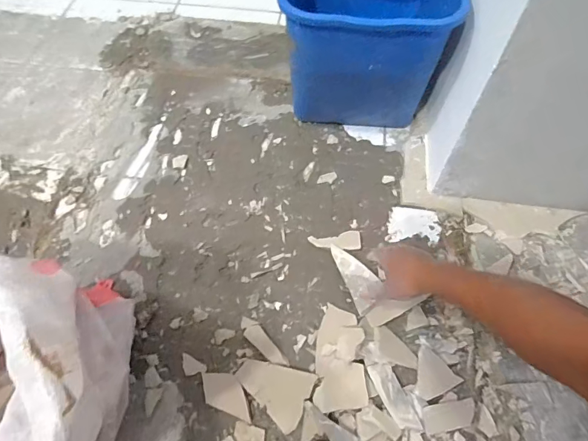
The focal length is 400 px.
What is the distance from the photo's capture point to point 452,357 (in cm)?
65.4

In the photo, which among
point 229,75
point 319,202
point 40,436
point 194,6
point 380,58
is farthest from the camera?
point 194,6

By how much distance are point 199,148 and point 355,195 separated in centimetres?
34.9

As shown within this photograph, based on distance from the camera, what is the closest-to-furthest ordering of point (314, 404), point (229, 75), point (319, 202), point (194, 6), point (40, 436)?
point (40, 436) → point (314, 404) → point (319, 202) → point (229, 75) → point (194, 6)

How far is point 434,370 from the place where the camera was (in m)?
0.64

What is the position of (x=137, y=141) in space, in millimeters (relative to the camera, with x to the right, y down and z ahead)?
(-338, -176, 883)

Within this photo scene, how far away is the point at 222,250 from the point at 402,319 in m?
0.34

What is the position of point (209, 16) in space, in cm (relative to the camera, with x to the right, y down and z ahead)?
(-23.6, -57.4, 109.8)

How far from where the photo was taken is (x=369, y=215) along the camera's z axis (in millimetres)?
789

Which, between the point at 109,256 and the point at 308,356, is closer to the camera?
the point at 308,356

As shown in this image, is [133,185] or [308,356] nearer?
[308,356]

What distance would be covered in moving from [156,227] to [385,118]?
1.721ft

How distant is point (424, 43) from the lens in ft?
2.18

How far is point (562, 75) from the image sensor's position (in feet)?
2.42

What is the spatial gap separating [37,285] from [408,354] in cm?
53.6

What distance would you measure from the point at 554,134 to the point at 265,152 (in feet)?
1.99

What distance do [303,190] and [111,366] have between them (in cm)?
44.8

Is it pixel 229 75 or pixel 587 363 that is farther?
pixel 229 75

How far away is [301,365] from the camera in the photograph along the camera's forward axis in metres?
0.66

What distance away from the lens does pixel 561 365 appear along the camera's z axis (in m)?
0.37

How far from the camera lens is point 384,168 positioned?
2.743ft

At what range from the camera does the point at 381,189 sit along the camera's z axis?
2.665 ft

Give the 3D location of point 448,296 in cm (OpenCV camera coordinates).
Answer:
(19.2, 9.2, 50.1)
